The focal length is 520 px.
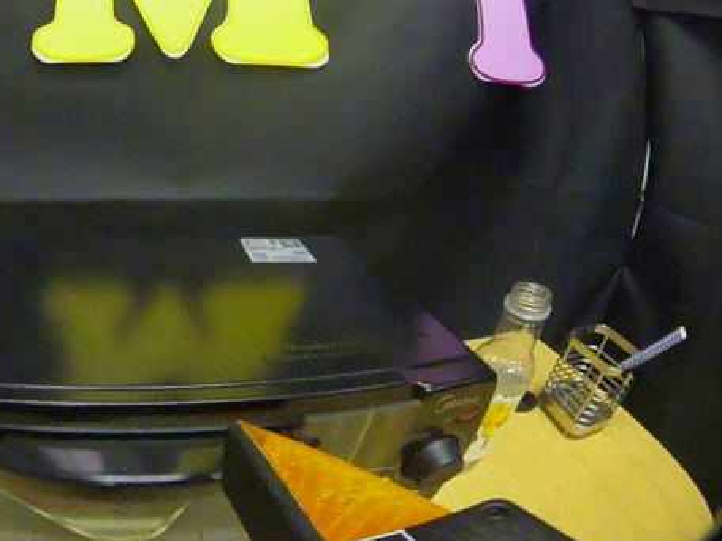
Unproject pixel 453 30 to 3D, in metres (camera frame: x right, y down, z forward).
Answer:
(0.157, -0.335, 0.605)

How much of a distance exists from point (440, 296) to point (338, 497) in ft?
2.102

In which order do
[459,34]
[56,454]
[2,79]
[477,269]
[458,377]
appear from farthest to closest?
[477,269] > [459,34] > [2,79] > [458,377] > [56,454]

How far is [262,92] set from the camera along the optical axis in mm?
514

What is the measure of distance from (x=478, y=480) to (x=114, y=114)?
0.536 metres

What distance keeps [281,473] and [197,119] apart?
0.463 m

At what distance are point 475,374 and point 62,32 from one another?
0.495m

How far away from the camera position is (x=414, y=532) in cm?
9.0

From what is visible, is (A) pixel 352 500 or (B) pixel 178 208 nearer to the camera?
(A) pixel 352 500

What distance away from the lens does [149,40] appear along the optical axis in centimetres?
43.9

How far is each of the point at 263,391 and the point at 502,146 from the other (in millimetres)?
611

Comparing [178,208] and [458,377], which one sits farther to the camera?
[178,208]

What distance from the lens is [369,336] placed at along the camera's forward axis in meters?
0.260

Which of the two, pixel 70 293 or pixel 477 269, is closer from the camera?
pixel 70 293

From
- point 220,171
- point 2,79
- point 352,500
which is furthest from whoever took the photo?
point 220,171

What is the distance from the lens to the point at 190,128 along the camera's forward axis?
490mm

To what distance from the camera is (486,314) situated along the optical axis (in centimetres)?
76.5

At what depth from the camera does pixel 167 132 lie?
47.9 cm

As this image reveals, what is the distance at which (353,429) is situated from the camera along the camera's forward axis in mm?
219

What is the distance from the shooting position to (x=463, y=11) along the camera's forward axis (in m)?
0.604

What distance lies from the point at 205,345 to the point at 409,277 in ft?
1.657

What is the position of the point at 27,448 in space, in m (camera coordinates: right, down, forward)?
(-0.112, 0.079, 0.146)

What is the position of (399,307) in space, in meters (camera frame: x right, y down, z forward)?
(0.024, 0.024, 0.299)
